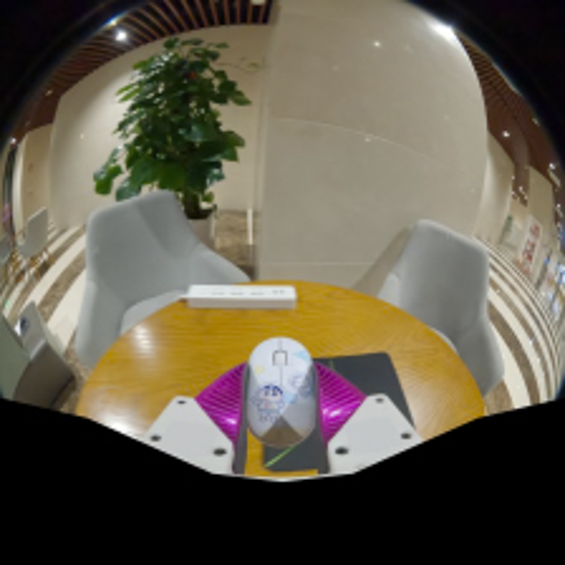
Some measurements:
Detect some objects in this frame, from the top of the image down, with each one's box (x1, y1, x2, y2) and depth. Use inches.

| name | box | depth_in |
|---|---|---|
| gray chair | [76, 192, 250, 368] | 33.6 |
| gray chair | [378, 219, 504, 396] | 33.8 |
| white power strip | [184, 285, 298, 310] | 17.7 |
| black mouse pad | [262, 353, 414, 474] | 13.8 |

